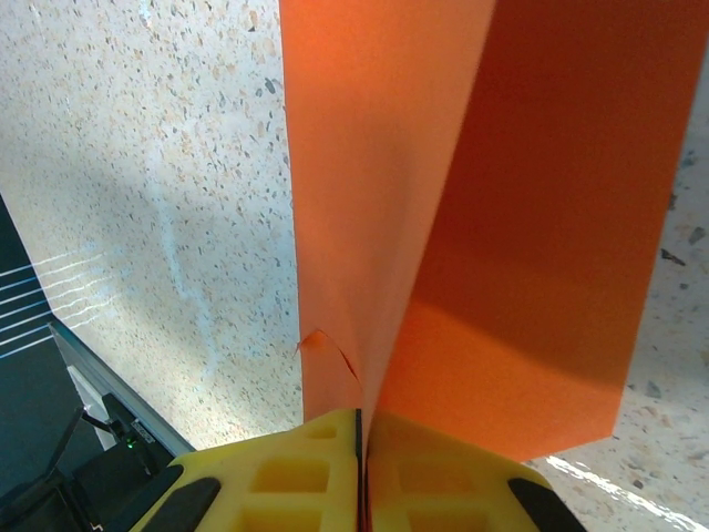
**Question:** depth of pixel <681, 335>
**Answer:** Roughly 7.9 cm from the viewpoint.

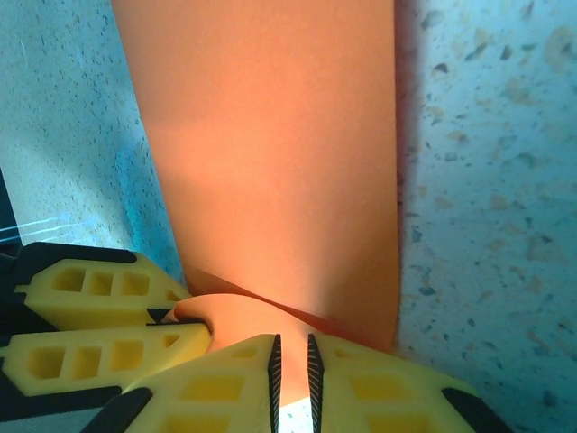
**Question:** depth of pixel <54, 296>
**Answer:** Roughly 12.3 cm from the viewpoint.

